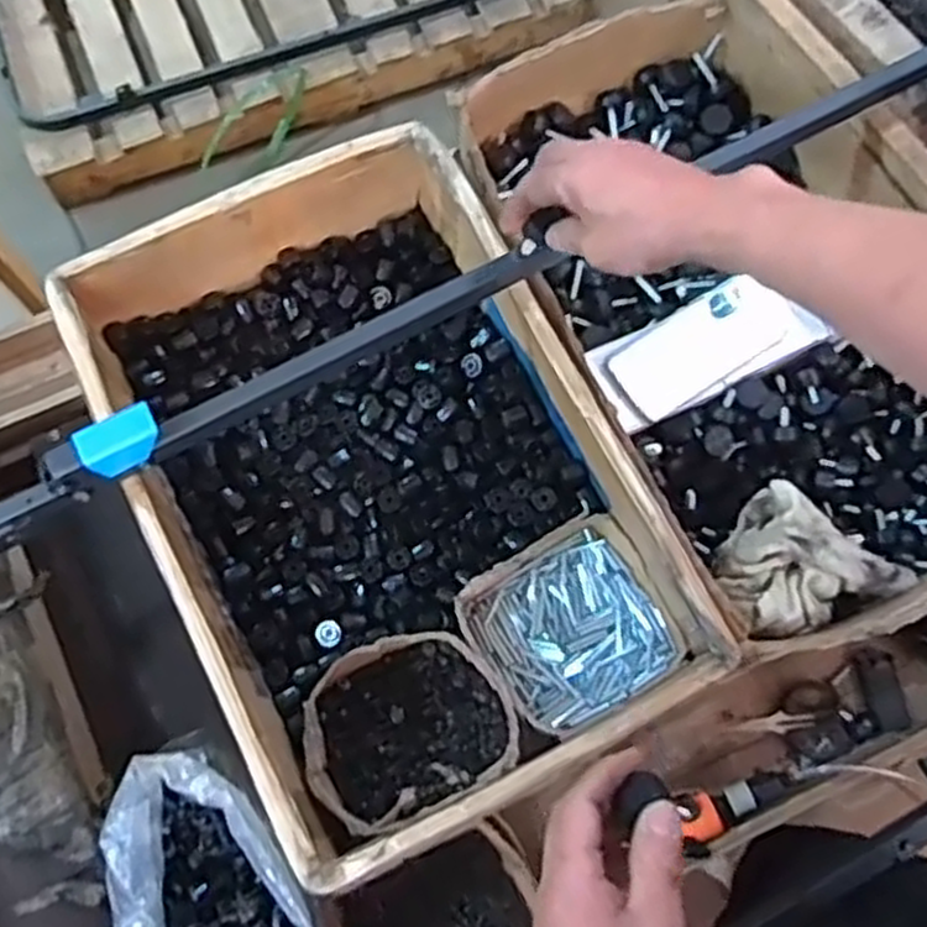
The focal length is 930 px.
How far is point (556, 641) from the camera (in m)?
0.755
